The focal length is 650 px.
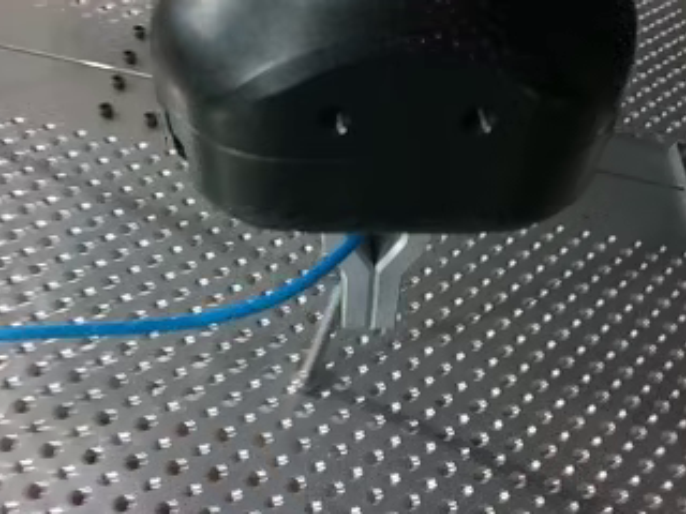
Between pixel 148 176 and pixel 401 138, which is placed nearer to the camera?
pixel 401 138

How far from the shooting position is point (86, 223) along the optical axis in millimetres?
388

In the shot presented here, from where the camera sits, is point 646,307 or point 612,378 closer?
point 612,378

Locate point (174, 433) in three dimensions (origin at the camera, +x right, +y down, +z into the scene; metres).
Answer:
(-0.084, 0.088, 0.321)

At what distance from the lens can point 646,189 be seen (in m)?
0.525

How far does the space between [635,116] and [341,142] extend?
57.1cm

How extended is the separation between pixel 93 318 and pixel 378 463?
0.557 feet

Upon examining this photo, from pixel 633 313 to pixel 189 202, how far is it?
0.985 ft

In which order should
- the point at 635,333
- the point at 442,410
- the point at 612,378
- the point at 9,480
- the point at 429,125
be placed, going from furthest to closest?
the point at 635,333
the point at 612,378
the point at 442,410
the point at 9,480
the point at 429,125

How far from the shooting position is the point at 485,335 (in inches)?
15.94

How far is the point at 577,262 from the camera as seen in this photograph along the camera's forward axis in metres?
0.461

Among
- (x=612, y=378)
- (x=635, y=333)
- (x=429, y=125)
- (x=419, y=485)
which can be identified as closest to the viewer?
(x=429, y=125)

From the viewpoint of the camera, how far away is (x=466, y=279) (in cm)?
42.8

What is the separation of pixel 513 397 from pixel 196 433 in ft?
0.591

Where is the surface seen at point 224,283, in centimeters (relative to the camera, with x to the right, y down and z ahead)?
(-7.0, 1.6, 38.0)

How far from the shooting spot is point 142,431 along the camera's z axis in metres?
0.318

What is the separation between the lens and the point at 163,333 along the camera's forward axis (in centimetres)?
35.2

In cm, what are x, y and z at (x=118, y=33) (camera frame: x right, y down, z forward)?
(-17.2, -17.2, 50.1)

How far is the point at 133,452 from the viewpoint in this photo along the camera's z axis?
311 millimetres

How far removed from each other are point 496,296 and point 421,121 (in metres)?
0.361

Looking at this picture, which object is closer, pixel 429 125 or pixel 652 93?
pixel 429 125

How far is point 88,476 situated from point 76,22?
354 millimetres

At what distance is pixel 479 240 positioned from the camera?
0.453m
